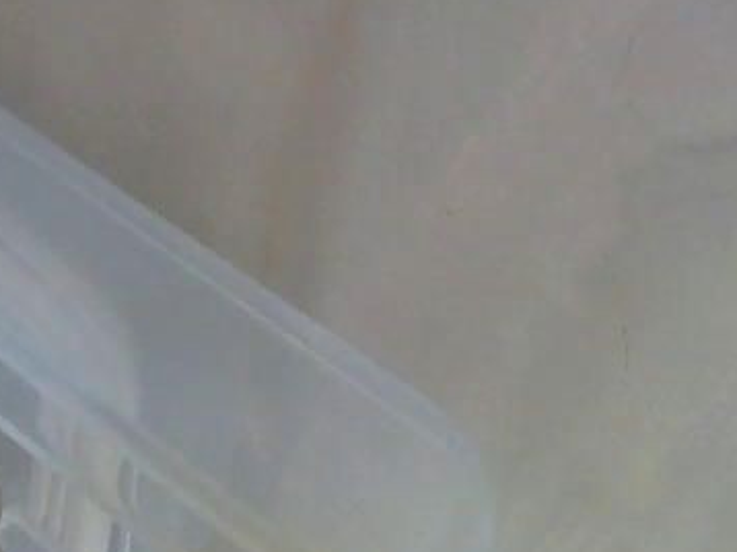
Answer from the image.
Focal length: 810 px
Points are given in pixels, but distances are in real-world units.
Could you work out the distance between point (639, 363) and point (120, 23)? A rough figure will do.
0.12 m
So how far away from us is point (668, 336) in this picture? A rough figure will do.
0.14 m
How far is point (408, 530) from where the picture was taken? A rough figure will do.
0.16 m
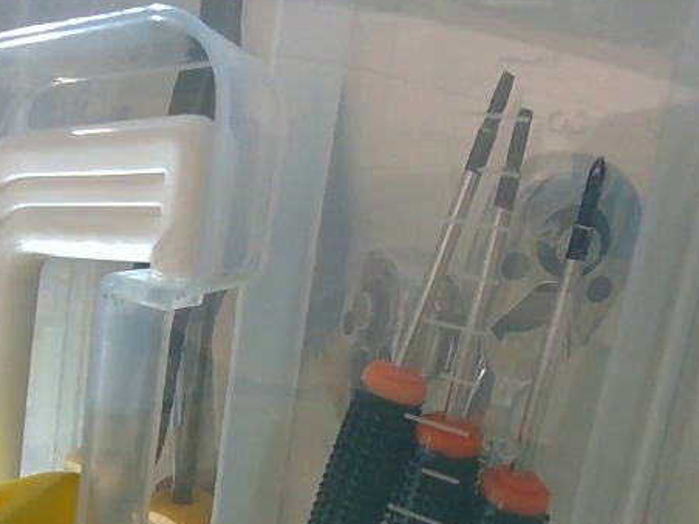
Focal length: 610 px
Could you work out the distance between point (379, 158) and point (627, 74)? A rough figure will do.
0.07 m
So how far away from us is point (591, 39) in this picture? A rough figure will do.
0.16 m
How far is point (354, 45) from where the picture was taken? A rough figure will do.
0.20 m
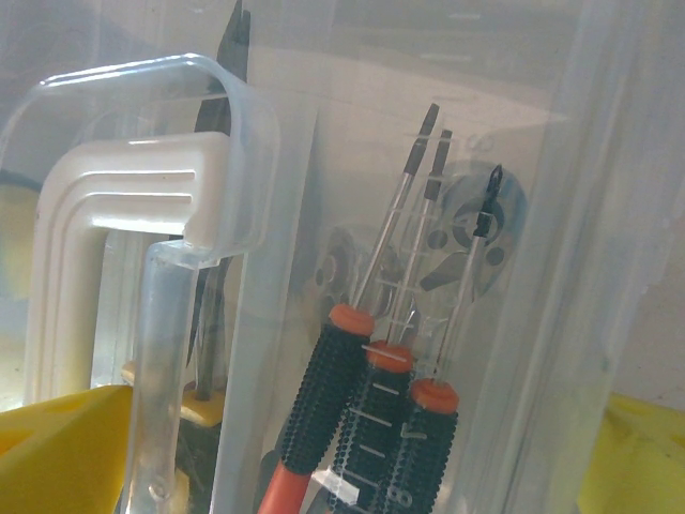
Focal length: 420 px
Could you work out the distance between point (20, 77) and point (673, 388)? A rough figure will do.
0.40 m
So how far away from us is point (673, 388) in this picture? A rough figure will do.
0.15 m
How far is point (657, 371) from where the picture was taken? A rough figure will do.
0.15 m
